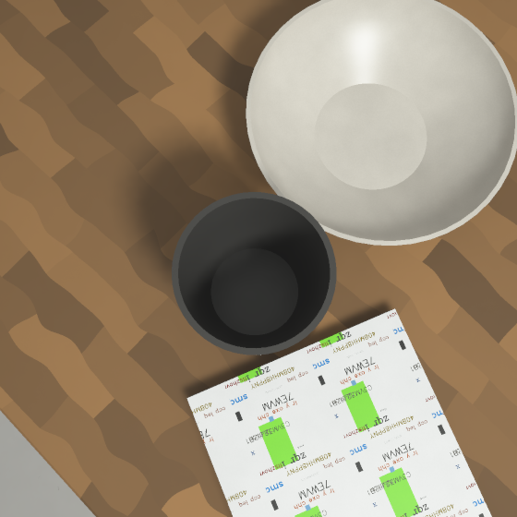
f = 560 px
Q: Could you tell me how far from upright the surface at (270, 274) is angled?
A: approx. 90 deg
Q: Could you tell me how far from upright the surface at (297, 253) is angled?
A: approx. 11 deg
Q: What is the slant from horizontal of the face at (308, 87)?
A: approx. 32 deg
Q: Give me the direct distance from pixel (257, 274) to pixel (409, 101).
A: approx. 163mm
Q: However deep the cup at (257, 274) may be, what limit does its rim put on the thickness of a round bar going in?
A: approx. 78mm
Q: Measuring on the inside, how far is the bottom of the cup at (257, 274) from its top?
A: approx. 85mm
